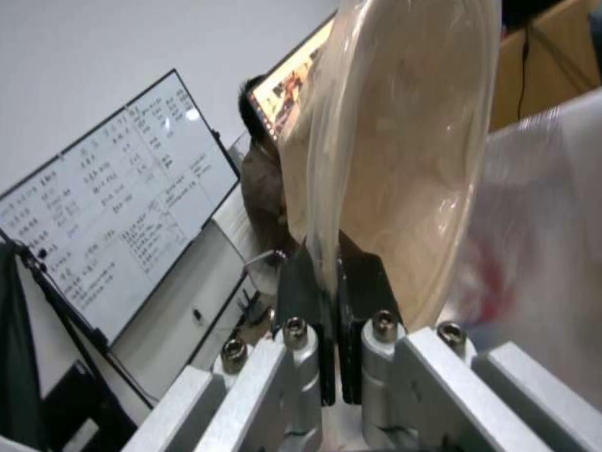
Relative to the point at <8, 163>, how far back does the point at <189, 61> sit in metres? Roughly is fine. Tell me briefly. The front-to-back separation from the point at <8, 163> back to the point at <189, 61> is 0.8 m.
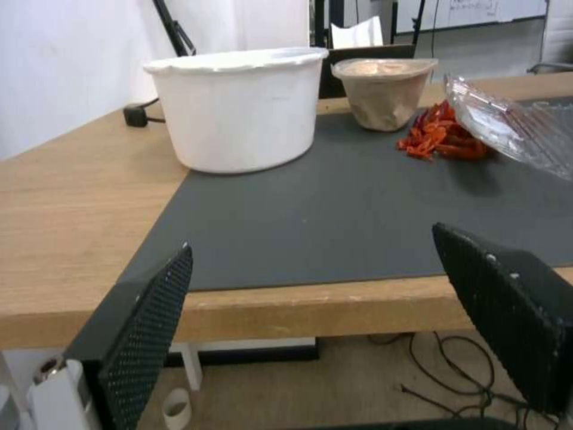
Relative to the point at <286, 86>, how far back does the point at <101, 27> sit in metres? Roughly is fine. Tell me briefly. The front-to-back separation from the point at <286, 86> back to the point at <101, 27> is 0.4 m.
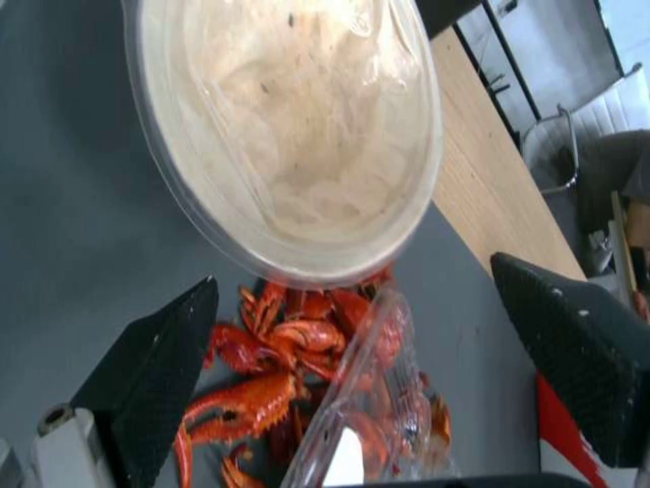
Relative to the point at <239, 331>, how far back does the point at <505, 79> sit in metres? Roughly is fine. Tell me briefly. The front-to-back separation from the point at <239, 331> back to the point at <505, 79> is 2.3 m.
